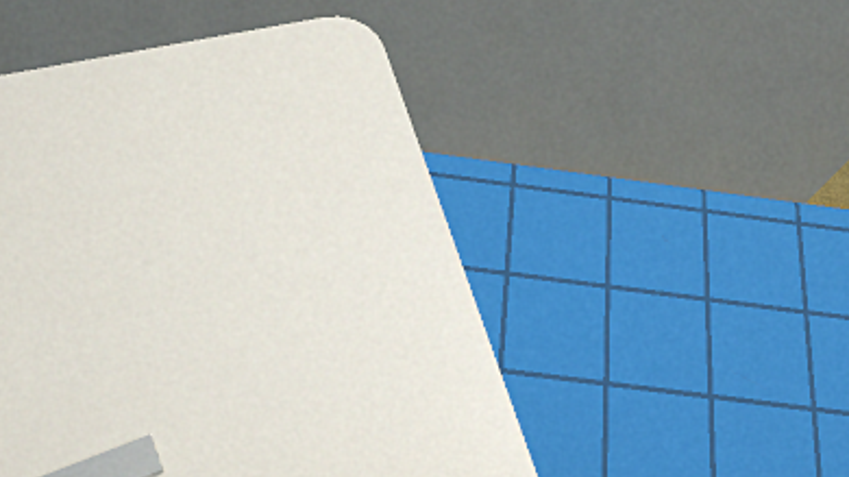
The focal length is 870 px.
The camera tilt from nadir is 28 deg.
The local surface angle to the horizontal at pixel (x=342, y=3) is 90 deg.
